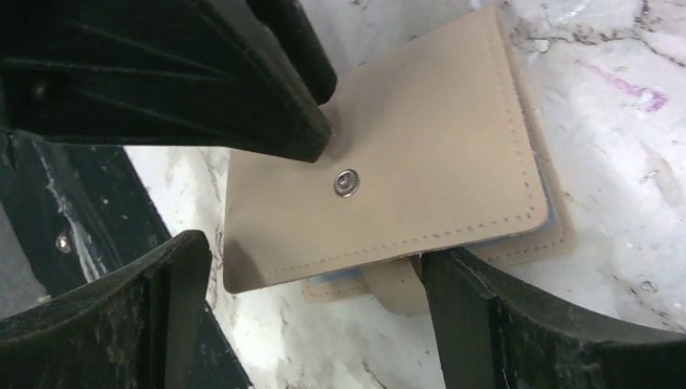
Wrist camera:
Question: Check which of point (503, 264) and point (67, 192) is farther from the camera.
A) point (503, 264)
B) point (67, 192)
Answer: B)

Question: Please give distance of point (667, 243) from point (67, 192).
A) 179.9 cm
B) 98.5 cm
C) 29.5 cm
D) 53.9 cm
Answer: C)

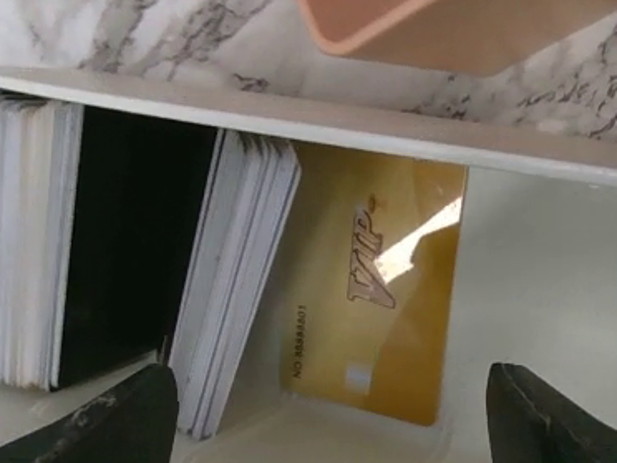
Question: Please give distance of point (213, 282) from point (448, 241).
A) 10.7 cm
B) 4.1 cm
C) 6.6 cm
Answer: C)

